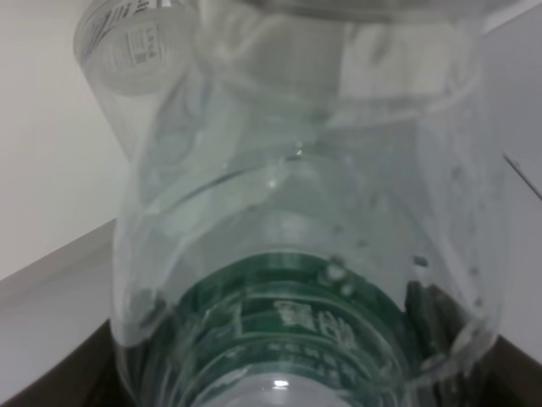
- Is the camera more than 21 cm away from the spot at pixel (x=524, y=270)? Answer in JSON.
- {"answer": true}
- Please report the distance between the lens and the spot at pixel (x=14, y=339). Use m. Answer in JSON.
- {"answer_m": 0.340}
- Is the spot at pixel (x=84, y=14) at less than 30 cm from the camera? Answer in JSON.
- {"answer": true}
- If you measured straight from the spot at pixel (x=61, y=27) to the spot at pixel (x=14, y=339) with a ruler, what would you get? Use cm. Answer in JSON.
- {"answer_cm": 23.4}
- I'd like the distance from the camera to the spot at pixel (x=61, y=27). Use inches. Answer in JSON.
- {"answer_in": 7.5}
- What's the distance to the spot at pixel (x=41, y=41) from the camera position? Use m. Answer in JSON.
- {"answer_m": 0.190}
